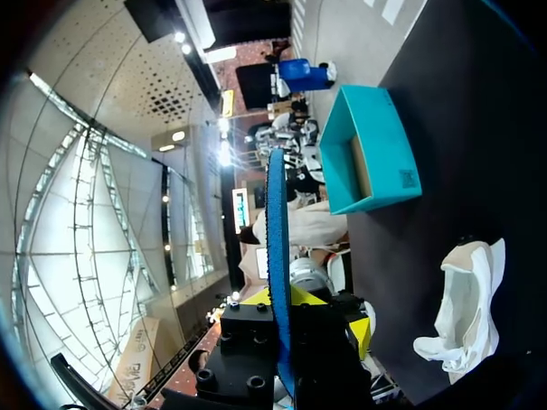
the spot at column 313, row 148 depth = 14.3 feet
the spot at column 365, row 237 camera depth = 2.3 feet
estimated depth of the spot at column 244, row 233 = 5.8 feet
range to the spot at column 174, row 77 = 15.1 feet
distance camera to the spot at column 246, row 62 = 17.1 feet
